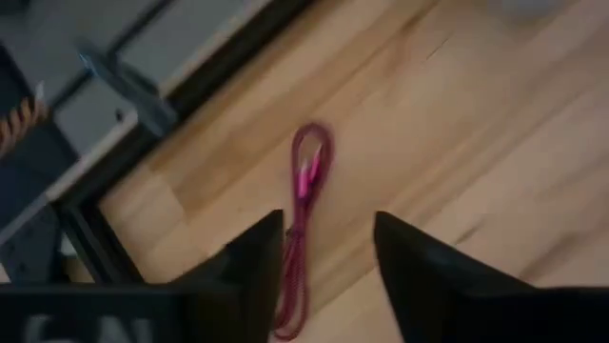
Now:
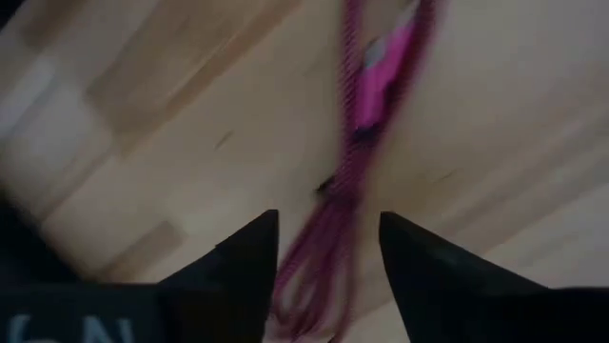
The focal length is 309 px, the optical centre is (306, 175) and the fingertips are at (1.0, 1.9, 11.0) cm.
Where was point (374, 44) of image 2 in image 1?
[303, 160]
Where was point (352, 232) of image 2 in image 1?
[303, 256]
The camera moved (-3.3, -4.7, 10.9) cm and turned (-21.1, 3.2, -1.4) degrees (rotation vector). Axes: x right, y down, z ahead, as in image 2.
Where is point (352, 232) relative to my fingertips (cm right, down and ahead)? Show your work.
In image 1: (303, 256)
Lens distortion: small
Without the rotation = (303, 256) rotated by (21.1, -3.2, 1.4) degrees = (285, 140)
Shift in y = 140 − 232 = -92 px
Pixels from centre = 140 − 175 = -35 px
Depth = (focal length × move down − pixels from centre × move ahead) / shift = (309 × (-4.7) − (-35) × 10.9) / (-92) = (-1452.3 − (-381.5)) / (-92) = -1070.8 / (-92) = 11.6 cm
Right of the camera = (x − centre x) × depth / focal length = (352 − 306) × 11.6 / 309 = 1.7 cm
Down from the camera = (y − centre y) × depth / focal length = (232 − 175) × 11.6 / 309 = 2.1 cm
Offset = (right, down, depth) − fingertips = (1.7, 2.1, 11.6) − (1.0, 1.9, 11.0) = (0.7, 0.2, 0.6) cm
Between the fingers? maybe
